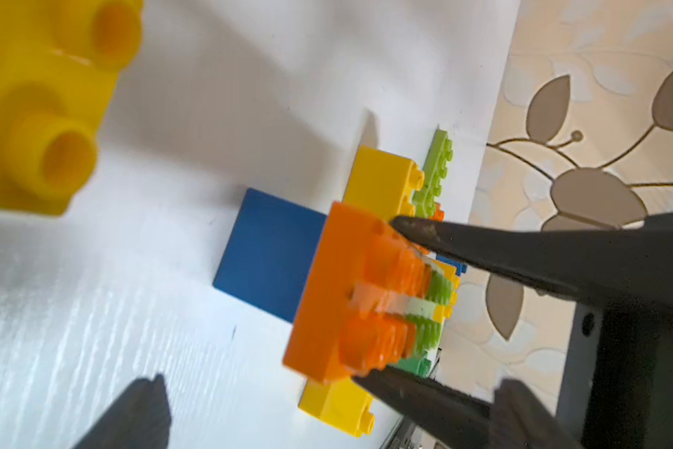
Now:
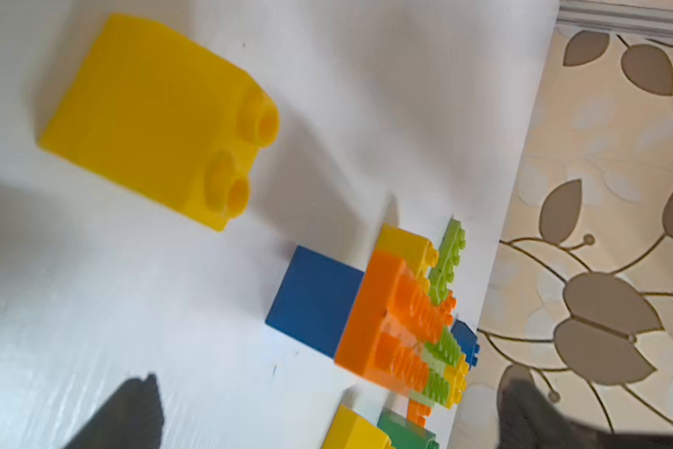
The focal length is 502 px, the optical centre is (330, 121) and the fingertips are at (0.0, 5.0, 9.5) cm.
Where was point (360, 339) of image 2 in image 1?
[322, 307]
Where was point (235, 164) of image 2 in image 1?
[62, 102]
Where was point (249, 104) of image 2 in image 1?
out of view
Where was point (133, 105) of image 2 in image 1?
out of view
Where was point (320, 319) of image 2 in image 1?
[276, 280]
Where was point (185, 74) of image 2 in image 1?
out of view
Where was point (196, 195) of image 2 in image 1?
out of view
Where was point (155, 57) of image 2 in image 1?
out of view
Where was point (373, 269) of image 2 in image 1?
[335, 222]
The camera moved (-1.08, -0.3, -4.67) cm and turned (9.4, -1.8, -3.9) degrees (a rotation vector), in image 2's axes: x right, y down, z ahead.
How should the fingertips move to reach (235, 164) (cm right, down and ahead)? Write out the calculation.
Match in image 1: (62, 102)
Lens distortion: small
With the camera's turn undone = (62, 102) rotated by (-9.4, 1.8, 3.9) degrees = (80, 167)
Shift in x = 80 − 235 = -155 px
Pixels from centre = 80 − 330 = -250 px
Depth = (focal length × move right − pixels from centre × move ahead) ÷ shift = (502 × (-1.08) − (-250) × (-4.67)) ÷ (-155) = (-542.16 − 1167.5) ÷ (-155) = -1709.66 ÷ (-155) = 11.0 cm
Right of the camera = (x − centre x) × depth ÷ focal length = (235 − 330) × 11.0 ÷ 502 = -2.1 cm
Down from the camera = (y − centre y) × depth ÷ focal length = (164 − 121) × 11.0 ÷ 502 = 0.9 cm
Offset = (right, down, depth) − fingertips = (-2.1, 0.9, 11.0) − (0.0, 5.0, 9.5) = (-2.1, -4.1, 1.5) cm
Is that point where the fingertips would close? no
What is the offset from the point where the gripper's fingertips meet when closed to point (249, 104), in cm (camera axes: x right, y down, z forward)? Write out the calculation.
Match in image 1: out of view, so can't triangulate
Depth ≈ 11.1 cm
Right of the camera = (x − centre x) × depth ÷ focal length = (249 − 330) × 11.1 ÷ 502 = -1.8 cm
Down from the camera = (y − centre y) × depth ÷ focal length = (104 − 121) × 11.1 ÷ 502 = -0.4 cm
Offset = (right, down, depth) − fingertips = (-1.8, -0.4, 11.1) − (0.0, 5.0, 9.5) = (-1.8, -5.4, 1.6) cm
Is that point where the fingertips would close? no
